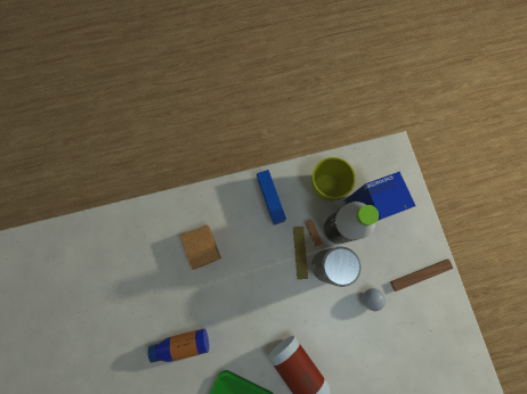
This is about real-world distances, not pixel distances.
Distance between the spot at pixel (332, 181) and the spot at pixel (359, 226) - 20.2 centimetres
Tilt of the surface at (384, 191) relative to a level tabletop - 0 degrees
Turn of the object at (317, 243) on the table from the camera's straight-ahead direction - 23 degrees
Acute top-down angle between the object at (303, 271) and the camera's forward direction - 4 degrees
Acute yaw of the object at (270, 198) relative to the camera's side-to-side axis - 71 degrees
